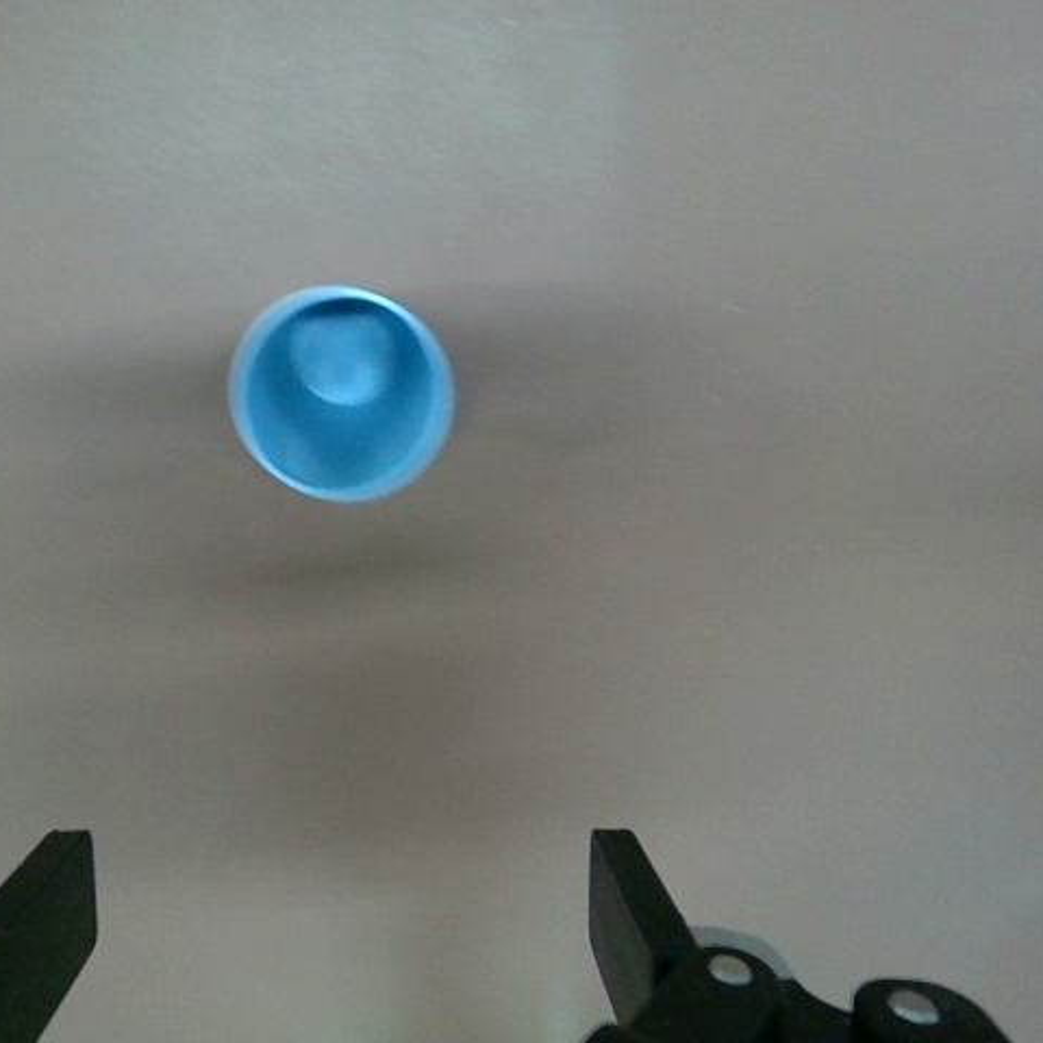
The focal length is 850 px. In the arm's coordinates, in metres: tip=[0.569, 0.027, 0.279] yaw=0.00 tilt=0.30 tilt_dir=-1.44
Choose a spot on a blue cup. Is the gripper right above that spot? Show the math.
Blue cup: pixel (340, 381)
Spot straight below the gripper: (352, 443)
Gap right in the picture ≈ -0.005 m
Gap up in the picture ≈ 0.032 m
Picture right, in the arm's axes = (cos(yaw), sin(yaw)) = (cos(0.00), sin(0.00)) = (1.000, 0.000)
Picture up, in the arm's axes = (-sin(yaw), cos(yaw)) = (0.000, 1.000)
Move = gap right × picture right + gap up × picture up = -0.005 × (1.000, 0.000) + 0.032 × (0.000, 1.000) = (-0.005, 0.032) m
Goal = tip + move = (0.569, 0.027) + (-0.005, 0.032) = (0.564, 0.059) m
Length of the move = √((-0.005)² + 0.032²) = 0.032 m
Lined up (within 0.02 m)? 0.032 ≥ 0.02, so no
